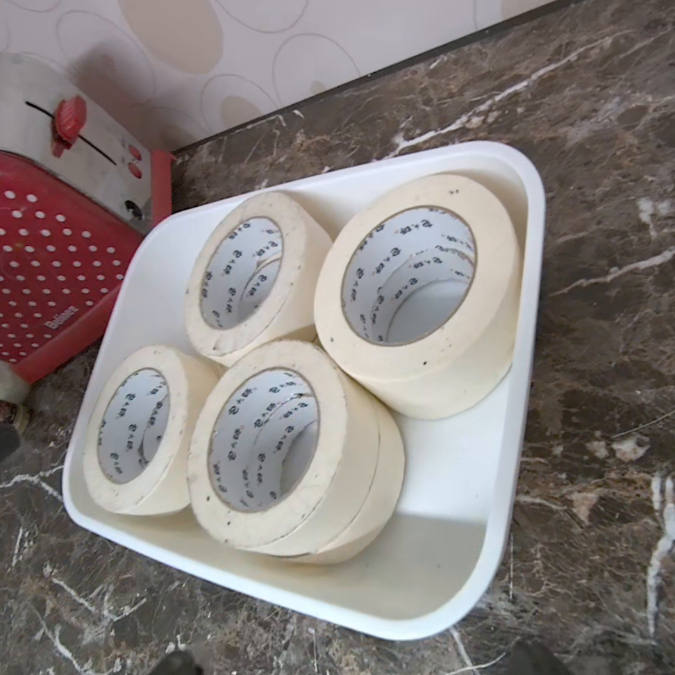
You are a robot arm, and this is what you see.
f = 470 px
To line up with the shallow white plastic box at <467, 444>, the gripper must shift right.
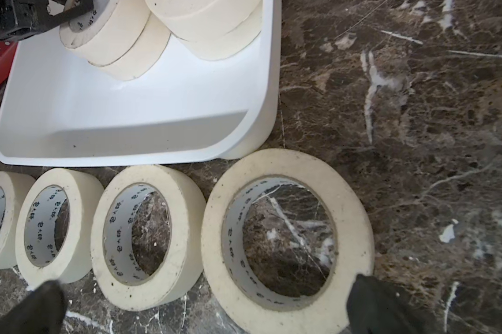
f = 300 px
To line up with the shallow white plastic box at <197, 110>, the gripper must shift left.
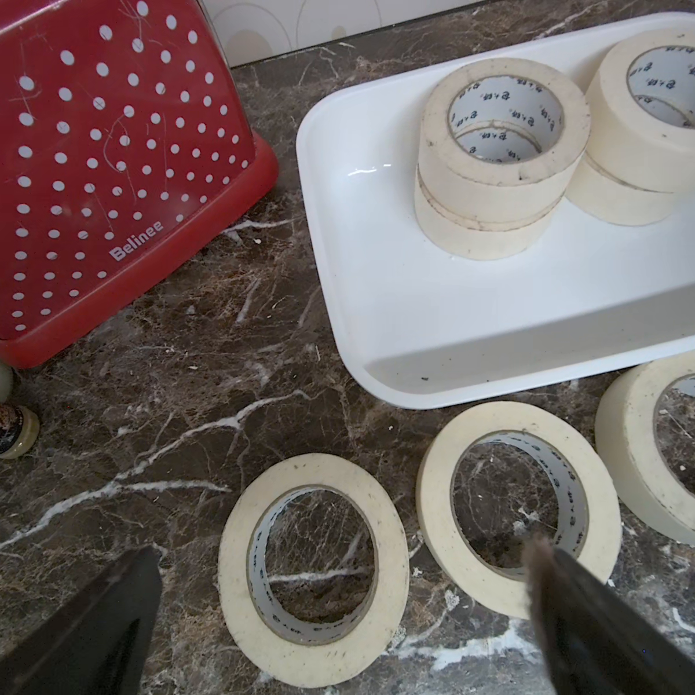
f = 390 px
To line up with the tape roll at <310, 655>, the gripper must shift left.
